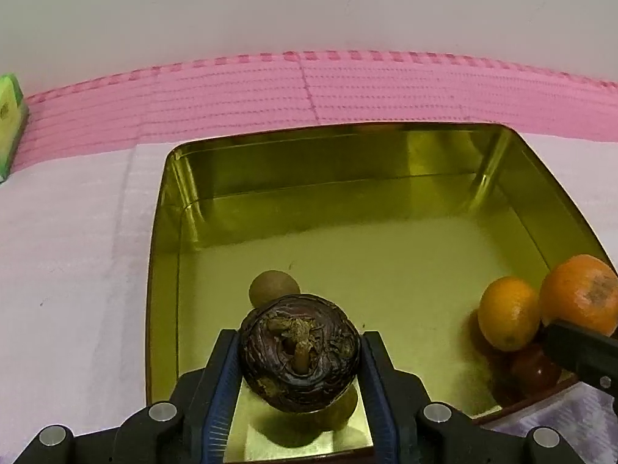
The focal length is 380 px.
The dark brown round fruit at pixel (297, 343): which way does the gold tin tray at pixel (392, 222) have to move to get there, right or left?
Left.
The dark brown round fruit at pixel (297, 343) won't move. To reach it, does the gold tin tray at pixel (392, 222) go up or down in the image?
Down.
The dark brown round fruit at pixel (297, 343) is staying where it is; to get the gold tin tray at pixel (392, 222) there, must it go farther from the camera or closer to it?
Closer.
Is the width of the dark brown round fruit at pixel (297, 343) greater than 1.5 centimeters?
Yes.
